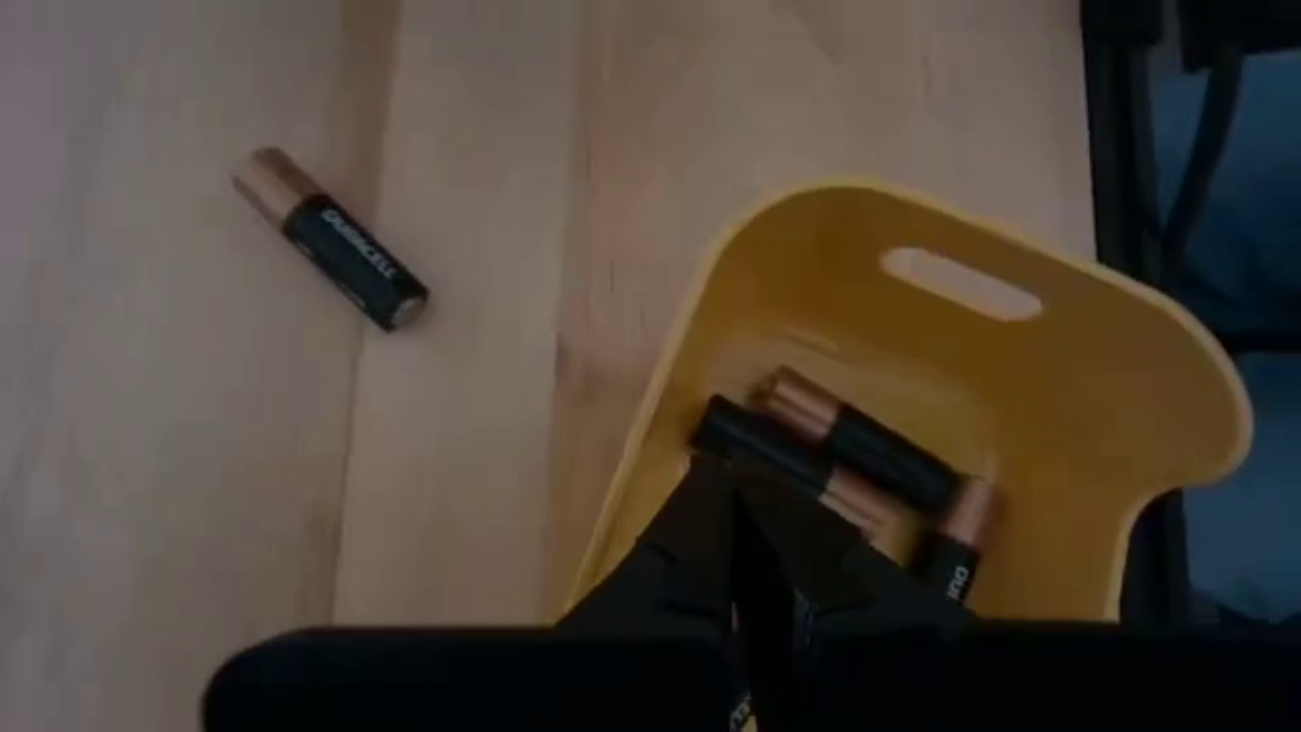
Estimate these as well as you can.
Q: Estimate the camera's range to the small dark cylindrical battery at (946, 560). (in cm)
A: around 15.5 cm
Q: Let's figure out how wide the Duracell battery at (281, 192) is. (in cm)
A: around 1.3 cm
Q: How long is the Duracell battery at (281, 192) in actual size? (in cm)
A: around 5.2 cm
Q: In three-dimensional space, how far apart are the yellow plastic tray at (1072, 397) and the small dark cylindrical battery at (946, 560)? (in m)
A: around 0.046 m
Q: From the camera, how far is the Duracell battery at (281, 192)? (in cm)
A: around 14.8 cm
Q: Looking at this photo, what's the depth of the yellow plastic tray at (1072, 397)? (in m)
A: around 0.143 m
